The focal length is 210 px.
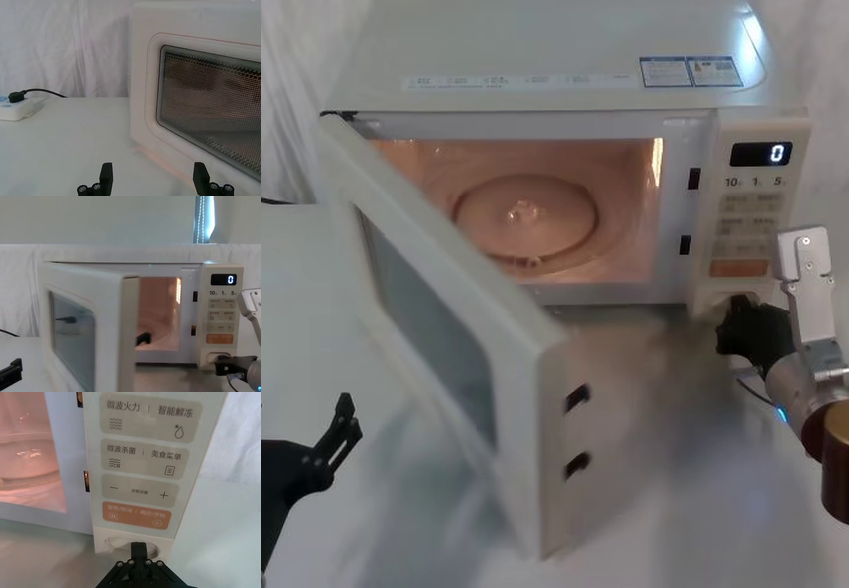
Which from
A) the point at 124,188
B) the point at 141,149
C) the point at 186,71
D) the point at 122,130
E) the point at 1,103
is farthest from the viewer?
the point at 1,103

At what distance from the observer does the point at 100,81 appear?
2.229 ft

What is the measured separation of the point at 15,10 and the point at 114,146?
48.1 centimetres

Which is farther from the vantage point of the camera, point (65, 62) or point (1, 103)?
point (65, 62)

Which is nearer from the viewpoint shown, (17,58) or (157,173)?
(157,173)

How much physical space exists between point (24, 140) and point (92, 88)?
309mm

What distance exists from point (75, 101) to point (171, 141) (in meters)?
0.372

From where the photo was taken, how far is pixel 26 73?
654 mm

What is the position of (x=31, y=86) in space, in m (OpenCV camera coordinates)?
(-0.311, -0.036, 0.668)

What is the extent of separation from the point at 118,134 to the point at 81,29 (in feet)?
1.168

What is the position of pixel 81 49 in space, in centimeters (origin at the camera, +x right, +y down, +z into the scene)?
(-14.7, -14.8, 63.9)

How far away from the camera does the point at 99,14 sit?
1.991 feet

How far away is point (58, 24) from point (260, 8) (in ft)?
1.851

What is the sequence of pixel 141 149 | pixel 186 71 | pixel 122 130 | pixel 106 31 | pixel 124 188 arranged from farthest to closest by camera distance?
pixel 106 31
pixel 122 130
pixel 141 149
pixel 124 188
pixel 186 71

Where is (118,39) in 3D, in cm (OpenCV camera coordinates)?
(-3.8, -17.9, 63.5)

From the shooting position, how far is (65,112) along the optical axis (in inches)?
20.86

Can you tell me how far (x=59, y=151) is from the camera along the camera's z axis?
378mm

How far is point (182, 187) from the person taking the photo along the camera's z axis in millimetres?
296

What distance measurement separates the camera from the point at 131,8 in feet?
1.997

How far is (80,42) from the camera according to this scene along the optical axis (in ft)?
2.072

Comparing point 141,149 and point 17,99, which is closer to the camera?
point 141,149

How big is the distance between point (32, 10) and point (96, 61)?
22.1 cm

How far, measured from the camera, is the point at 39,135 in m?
0.429
